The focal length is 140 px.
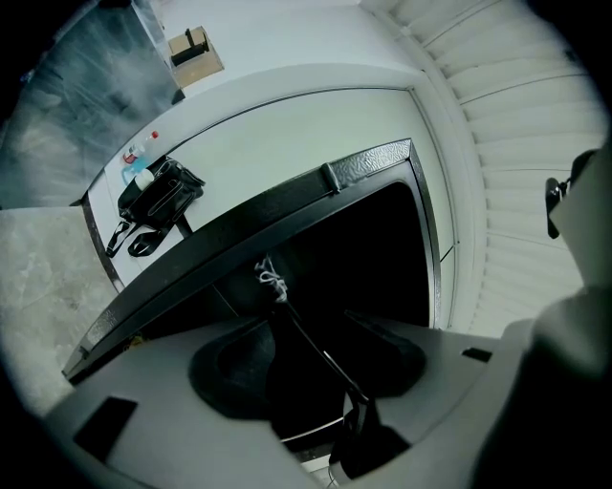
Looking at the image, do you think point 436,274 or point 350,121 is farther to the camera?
point 350,121

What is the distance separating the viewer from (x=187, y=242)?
7.6 centimetres

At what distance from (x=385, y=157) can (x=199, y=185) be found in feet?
2.24

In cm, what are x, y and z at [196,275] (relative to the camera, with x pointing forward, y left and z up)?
(7.8, 7.2, -2.1)

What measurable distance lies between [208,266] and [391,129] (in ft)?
4.41

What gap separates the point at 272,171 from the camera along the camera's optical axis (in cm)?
68.2

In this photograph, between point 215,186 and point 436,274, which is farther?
point 215,186

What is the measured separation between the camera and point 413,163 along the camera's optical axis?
11.5cm

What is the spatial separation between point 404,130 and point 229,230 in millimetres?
1454

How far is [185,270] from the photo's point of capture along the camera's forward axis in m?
0.08

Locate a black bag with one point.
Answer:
(158, 191)

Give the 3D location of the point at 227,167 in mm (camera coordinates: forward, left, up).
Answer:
(621, 406, 378)

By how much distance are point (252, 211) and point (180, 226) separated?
877 mm

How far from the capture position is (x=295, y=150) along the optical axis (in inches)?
27.39

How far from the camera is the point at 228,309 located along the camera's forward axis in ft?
1.19

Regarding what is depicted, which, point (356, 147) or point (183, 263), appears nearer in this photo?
point (183, 263)

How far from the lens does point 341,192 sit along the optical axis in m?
0.10

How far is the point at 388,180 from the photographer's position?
10.9 centimetres
